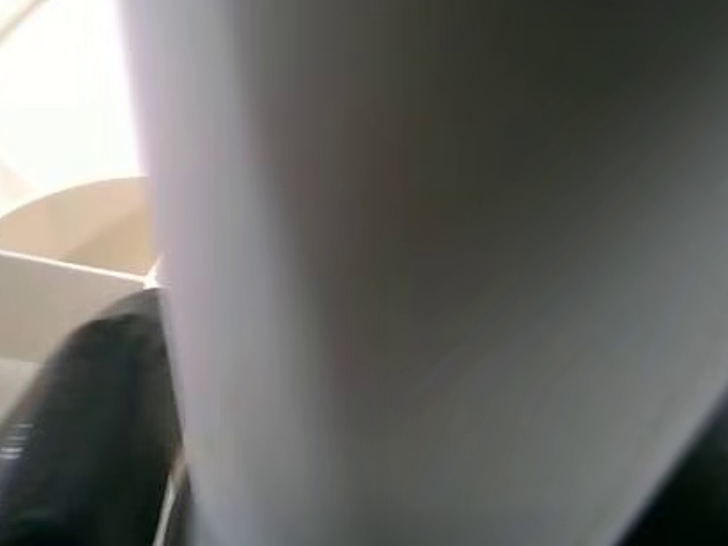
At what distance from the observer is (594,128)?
48 mm

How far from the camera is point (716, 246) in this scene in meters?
0.06

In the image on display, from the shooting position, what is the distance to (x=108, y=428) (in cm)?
6.2

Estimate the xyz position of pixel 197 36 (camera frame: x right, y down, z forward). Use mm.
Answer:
(-11, -16, 47)

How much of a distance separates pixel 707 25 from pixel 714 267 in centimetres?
2.0

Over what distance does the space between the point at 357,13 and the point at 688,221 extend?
2.9 centimetres

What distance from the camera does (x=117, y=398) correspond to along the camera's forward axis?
0.210 ft

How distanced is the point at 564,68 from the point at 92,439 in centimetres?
4.7

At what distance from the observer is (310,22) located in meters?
0.05

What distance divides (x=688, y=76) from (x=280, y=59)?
0.087ft

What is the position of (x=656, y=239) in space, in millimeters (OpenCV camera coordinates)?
(21, -3, 55)

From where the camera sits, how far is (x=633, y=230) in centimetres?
5.4

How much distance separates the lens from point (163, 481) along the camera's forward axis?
64mm

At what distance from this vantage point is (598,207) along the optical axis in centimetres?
5.2

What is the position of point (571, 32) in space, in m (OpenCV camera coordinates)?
(0.013, -0.015, 0.045)

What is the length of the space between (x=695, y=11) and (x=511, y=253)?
19 mm

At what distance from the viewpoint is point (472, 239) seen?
52 mm
